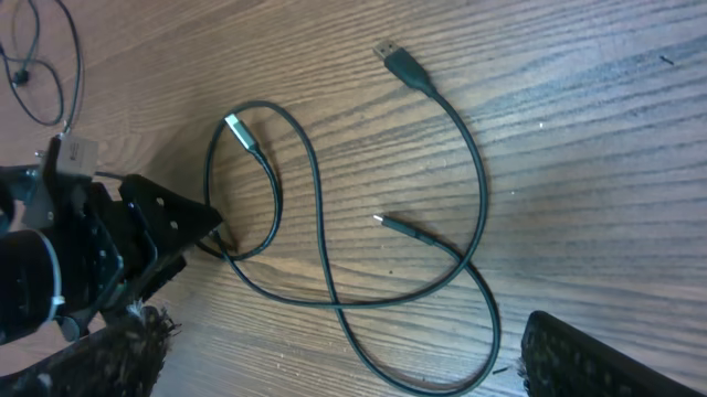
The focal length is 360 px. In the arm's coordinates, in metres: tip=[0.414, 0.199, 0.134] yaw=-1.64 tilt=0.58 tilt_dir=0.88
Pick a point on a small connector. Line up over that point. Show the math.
Small connector: pixel (236, 126)
Where the gripper would land: (460, 233)
Gap right in the picture ≈ -0.179 m
Gap up in the picture ≈ 0.072 m
Picture right, in the arm's axes = (cos(yaw), sin(yaw)) = (cos(-1.64), sin(-1.64)) = (-0.069, -0.998)
Picture up, in the arm's axes = (-sin(yaw), cos(yaw)) = (0.998, -0.069)
Move = gap right · picture right + gap up · picture up = -0.179 · (-0.069, -0.998) + 0.072 · (0.998, -0.069) = (0.084, 0.174) m
New position = tip + move = (0.414, 0.199) + (0.084, 0.174) = (0.498, 0.373) m
Length of the move = √(0.084² + 0.174²) = 0.193 m
Lined up before moving (within 0.02 m)? 0.193 ≥ 0.02, so no
